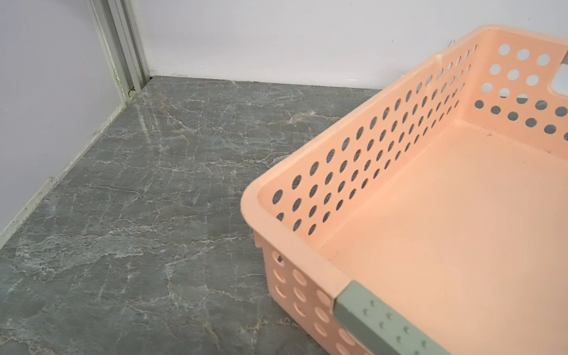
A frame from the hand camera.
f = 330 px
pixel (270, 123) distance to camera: 0.36 m
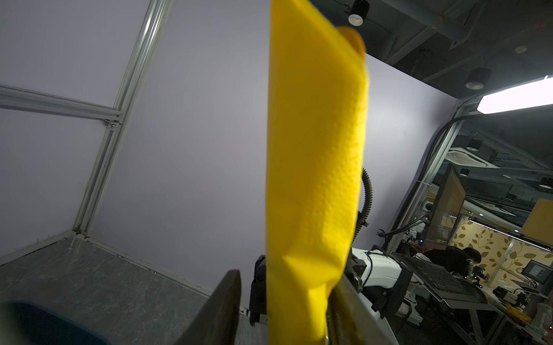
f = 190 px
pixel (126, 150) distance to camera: 0.67 m
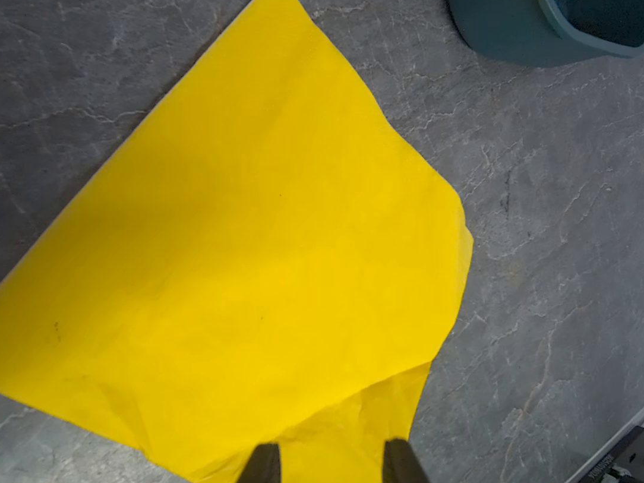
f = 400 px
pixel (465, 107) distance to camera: 0.27 m
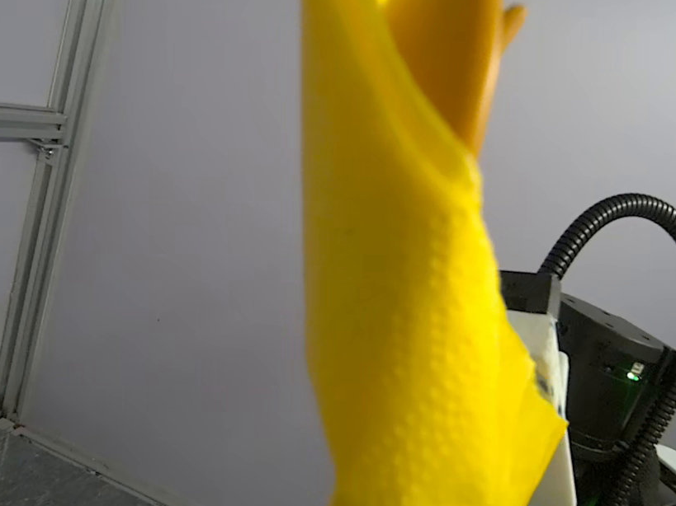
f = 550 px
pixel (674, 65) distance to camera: 0.59 m
